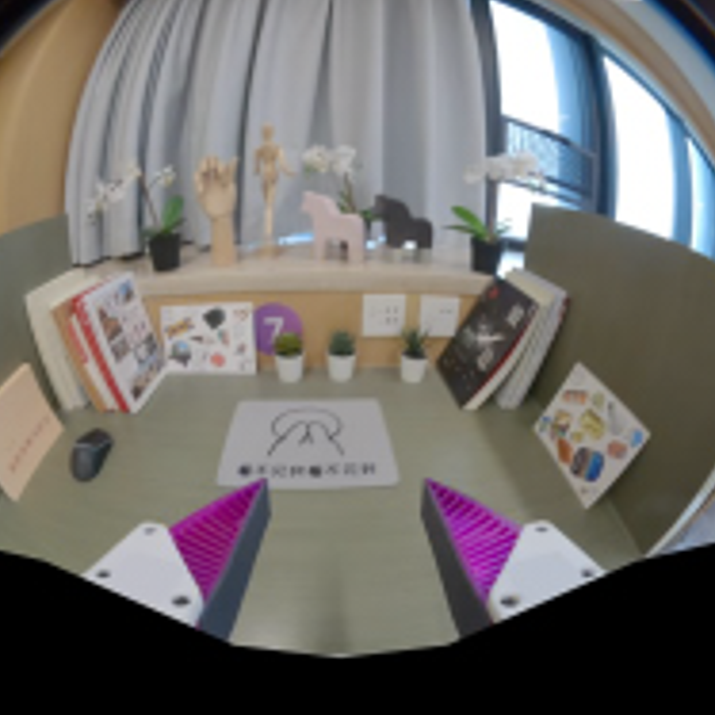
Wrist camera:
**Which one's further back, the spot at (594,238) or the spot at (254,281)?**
spot at (254,281)

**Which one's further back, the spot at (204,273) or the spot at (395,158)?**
spot at (395,158)

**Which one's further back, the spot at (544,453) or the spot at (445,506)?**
spot at (544,453)

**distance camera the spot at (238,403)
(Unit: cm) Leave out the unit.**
58.0

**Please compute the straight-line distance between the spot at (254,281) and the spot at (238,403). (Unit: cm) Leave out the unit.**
23.3

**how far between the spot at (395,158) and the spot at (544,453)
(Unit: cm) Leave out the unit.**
84.9

